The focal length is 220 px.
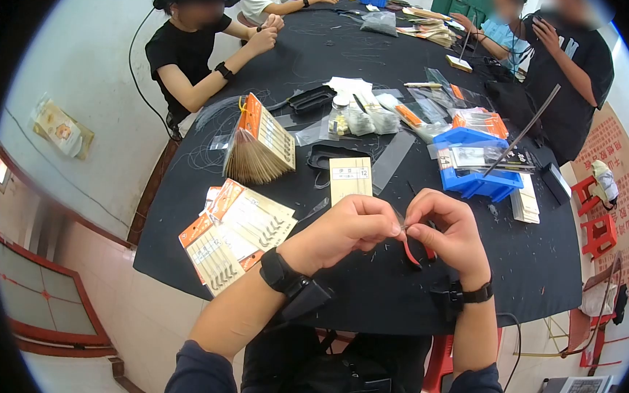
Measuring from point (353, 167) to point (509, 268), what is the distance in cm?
37.9

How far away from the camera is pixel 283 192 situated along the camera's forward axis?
386 millimetres

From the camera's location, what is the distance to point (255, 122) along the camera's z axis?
303 millimetres

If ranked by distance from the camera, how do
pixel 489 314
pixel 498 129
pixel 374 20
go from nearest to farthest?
pixel 489 314, pixel 498 129, pixel 374 20

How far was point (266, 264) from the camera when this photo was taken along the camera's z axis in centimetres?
24.7

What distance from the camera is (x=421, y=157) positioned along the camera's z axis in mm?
414

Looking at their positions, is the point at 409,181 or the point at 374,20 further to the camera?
the point at 374,20

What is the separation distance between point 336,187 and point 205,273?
0.260m

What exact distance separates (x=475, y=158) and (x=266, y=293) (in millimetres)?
425

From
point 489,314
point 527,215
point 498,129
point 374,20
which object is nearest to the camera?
point 489,314

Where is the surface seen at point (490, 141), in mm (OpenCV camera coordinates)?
(361, -123, 347)

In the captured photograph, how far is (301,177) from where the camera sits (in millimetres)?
396

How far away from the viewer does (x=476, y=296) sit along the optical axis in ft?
0.698

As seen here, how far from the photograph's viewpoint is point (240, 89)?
525mm

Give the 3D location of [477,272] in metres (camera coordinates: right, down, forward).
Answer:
(0.200, 0.092, 0.210)

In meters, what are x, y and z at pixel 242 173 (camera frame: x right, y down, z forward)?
(-0.123, -0.040, 0.369)

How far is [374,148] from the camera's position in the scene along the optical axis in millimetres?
425

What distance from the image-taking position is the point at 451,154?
0.368m

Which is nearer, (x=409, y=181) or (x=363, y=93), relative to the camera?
(x=409, y=181)

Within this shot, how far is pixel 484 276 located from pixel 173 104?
3.259 feet

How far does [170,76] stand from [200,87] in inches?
4.34

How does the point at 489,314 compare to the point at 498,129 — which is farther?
the point at 498,129

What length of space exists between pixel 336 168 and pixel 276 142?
0.353 ft
